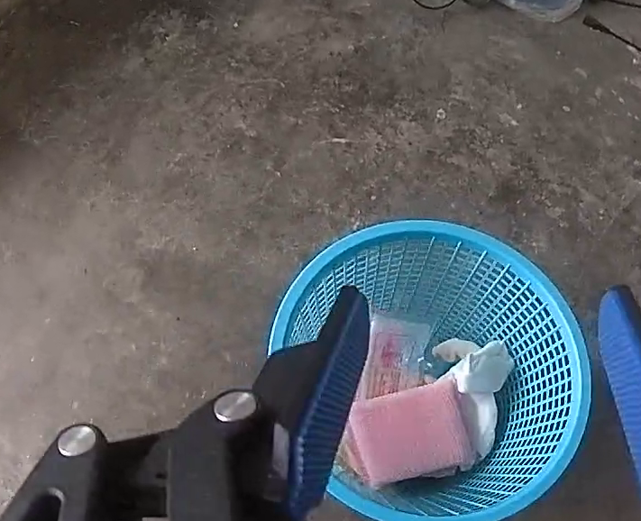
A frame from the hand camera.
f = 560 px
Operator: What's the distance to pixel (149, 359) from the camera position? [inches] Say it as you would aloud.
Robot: twenty-four inches
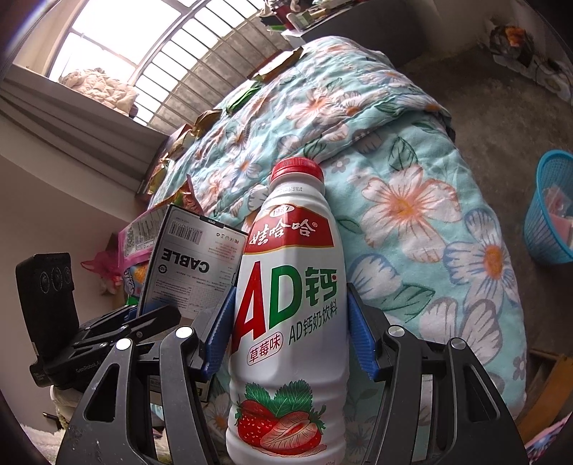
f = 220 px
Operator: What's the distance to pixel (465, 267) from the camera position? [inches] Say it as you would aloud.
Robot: four inches
